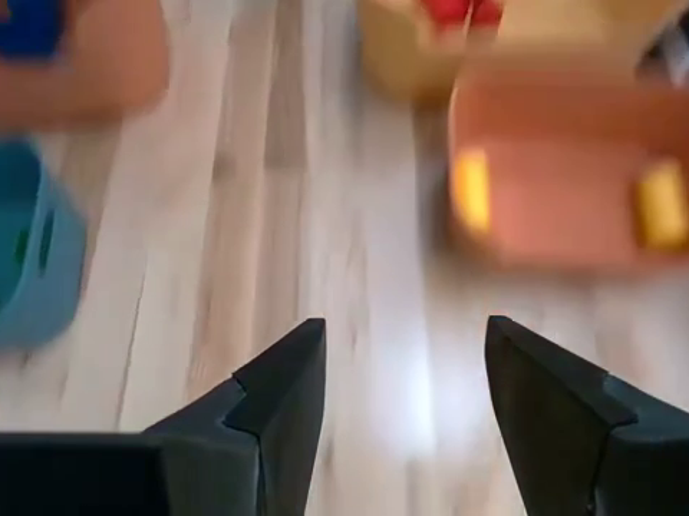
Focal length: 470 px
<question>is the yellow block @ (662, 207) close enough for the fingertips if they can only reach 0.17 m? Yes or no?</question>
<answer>no</answer>
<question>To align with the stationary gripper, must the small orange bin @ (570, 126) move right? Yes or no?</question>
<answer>no</answer>
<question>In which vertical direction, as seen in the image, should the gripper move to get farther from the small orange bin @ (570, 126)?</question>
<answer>down</answer>
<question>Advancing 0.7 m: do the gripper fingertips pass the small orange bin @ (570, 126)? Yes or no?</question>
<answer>yes</answer>
